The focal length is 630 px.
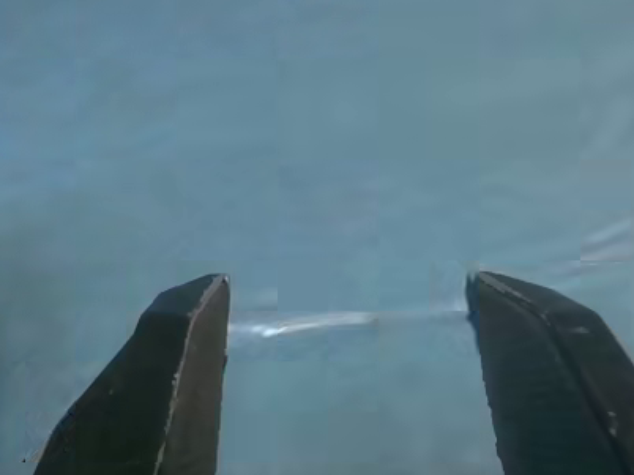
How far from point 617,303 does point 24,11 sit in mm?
240

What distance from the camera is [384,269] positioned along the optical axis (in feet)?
0.537

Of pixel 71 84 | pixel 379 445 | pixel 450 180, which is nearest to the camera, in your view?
pixel 379 445

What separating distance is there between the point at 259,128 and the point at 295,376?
0.296 ft

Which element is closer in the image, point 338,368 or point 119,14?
point 338,368

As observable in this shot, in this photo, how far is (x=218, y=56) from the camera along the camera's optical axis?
22.8cm

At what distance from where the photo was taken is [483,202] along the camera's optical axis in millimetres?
182

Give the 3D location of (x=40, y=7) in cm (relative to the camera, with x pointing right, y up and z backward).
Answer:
(-11.4, 9.5, -24.8)

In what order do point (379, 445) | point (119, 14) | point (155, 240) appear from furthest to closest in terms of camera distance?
point (119, 14), point (155, 240), point (379, 445)

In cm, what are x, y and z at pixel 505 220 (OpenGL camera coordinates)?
(5.3, 0.5, -17.8)

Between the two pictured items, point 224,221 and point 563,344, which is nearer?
point 563,344

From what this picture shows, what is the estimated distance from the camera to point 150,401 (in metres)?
0.068

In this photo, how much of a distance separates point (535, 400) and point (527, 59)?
0.184 meters

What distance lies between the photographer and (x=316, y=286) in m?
0.159

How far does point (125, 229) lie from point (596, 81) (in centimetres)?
17.1

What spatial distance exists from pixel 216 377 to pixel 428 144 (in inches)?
4.96

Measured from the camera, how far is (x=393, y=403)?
0.138 meters

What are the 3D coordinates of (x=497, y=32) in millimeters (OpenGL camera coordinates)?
(70, 80, -246)

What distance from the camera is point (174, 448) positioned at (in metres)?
0.066

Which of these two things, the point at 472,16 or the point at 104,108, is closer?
the point at 104,108

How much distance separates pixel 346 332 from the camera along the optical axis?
150 millimetres

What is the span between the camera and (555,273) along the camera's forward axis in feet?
0.541

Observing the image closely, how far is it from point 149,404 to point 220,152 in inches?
5.24
